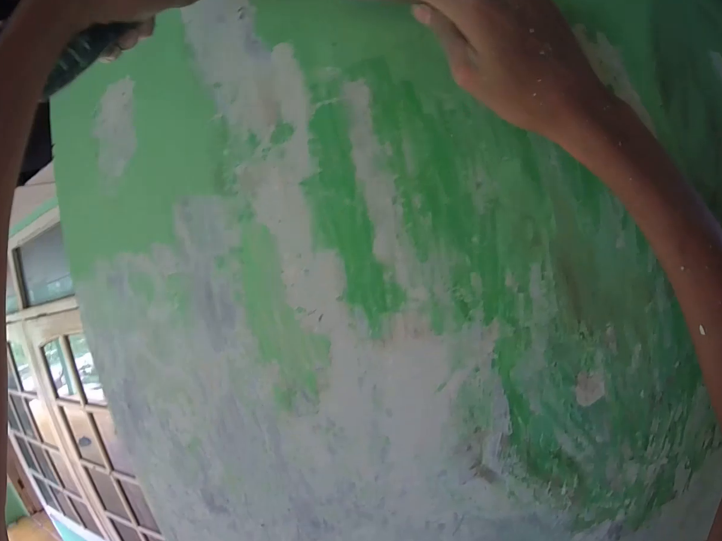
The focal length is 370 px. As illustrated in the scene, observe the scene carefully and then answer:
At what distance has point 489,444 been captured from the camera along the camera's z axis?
23.7 centimetres

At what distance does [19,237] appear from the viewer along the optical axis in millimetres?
1041

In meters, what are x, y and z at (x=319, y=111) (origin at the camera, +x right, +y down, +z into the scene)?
(-0.023, -0.107, 0.231)

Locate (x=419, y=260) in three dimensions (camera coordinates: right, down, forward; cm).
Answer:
(3.7, -0.7, 23.3)

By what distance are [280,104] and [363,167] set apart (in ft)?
0.243

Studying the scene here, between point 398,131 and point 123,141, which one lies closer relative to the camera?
point 398,131

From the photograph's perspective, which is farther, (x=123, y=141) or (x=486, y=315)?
(x=123, y=141)

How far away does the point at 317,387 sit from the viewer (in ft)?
0.850

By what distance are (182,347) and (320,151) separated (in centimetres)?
19.7

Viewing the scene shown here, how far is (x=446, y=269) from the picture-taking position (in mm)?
230

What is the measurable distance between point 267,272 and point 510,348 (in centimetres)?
17.6

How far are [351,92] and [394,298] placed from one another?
139 millimetres

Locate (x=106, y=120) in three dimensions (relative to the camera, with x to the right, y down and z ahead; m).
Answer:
(-0.228, -0.155, 0.267)

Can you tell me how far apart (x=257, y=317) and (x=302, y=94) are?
6.52 inches

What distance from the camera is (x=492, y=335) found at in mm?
228

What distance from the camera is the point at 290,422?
0.881ft

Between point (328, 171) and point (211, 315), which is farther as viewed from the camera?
point (211, 315)

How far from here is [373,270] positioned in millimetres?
240

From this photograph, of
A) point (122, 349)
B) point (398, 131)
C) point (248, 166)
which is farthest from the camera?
point (122, 349)

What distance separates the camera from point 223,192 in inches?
10.01

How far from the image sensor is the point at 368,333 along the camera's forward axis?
24.6cm

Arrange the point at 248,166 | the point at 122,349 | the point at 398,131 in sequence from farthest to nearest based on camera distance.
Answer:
the point at 122,349, the point at 248,166, the point at 398,131

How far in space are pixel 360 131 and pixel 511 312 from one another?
0.488 feet
